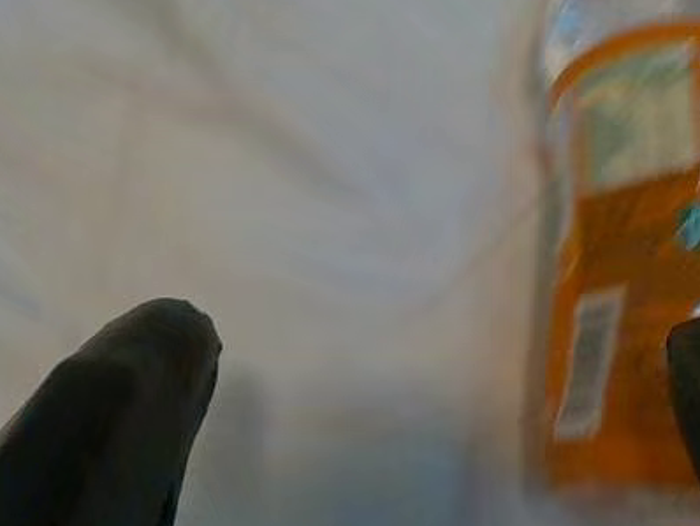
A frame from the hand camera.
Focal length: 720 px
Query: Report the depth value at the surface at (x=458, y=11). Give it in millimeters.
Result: approx. 194 millimeters
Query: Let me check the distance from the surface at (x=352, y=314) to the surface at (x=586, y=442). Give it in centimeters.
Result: approx. 6.0 centimeters
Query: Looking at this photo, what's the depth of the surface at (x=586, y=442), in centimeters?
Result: approx. 13.4 centimeters
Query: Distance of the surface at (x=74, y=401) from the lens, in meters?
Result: approx. 0.072 meters
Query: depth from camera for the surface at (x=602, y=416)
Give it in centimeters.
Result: approx. 13.3 centimeters
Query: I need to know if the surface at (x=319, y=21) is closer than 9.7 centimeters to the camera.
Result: no
